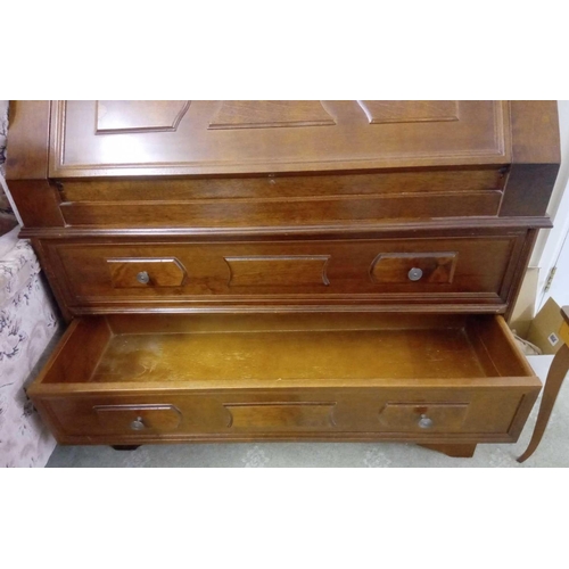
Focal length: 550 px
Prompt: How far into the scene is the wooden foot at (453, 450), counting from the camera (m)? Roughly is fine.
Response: ~1.04 metres.

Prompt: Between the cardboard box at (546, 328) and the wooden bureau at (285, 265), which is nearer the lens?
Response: The wooden bureau.

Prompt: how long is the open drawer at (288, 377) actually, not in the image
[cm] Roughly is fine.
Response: ~91 centimetres.

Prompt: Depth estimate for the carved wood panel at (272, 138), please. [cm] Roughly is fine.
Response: ~87 centimetres.

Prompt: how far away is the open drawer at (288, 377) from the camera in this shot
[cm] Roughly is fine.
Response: ~103 centimetres.

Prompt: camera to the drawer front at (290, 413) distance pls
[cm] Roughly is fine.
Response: ~94 centimetres.

